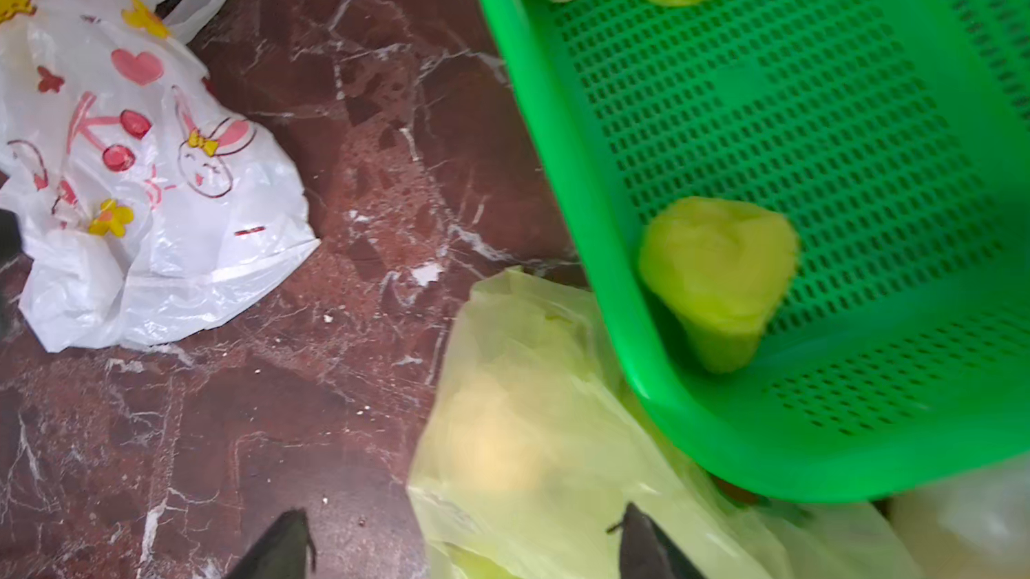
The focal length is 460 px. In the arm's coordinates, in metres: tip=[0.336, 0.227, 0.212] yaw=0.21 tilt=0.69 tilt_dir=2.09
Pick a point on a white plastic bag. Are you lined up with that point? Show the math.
White plastic bag: at (155, 193)
Going straight down, the gripper lands at: (525, 439)
Gap right in the image ≈ -0.275 m
Gap up in the image ≈ 0.144 m
Image right, in the arm's axes = (cos(yaw), sin(yaw)) = (cos(0.21), sin(0.21)) = (0.978, 0.208)
Image up, in the arm's axes = (-sin(yaw), cos(yaw)) = (-0.208, 0.978)
Move = gap right · image right + gap up · image up = -0.275 · (0.978, 0.208) + 0.144 · (-0.208, 0.978) = (-0.299, 0.084) m
Goal = tip + move = (0.336, 0.227) + (-0.299, 0.084) = (0.037, 0.311) m
Length of the move = √((-0.299)² + 0.084²) = 0.311 m
Lined up (within 0.02 m)? 0.311 ≥ 0.02, so no
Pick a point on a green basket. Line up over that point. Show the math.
Green basket: at (898, 89)
Going straight down, the gripper lands at: (525, 439)
Gap right in the image ≈ 0.210 m
Gap up in the image ≈ 0.177 m
Image right, in the arm's axes = (cos(yaw), sin(yaw)) = (cos(0.21), sin(0.21)) = (0.978, 0.208)
Image up, in the arm's axes = (-sin(yaw), cos(yaw)) = (-0.208, 0.978)
Move = gap right · image right + gap up · image up = 0.210 · (0.978, 0.208) + 0.177 · (-0.208, 0.978) = (0.169, 0.217) m
Goal = tip + move = (0.336, 0.227) + (0.169, 0.217) = (0.505, 0.444) m
Length of the move = √(0.169² + 0.217²) = 0.275 m
Lined up already (within 0.02 m)? 0.275 ≥ 0.02, so no
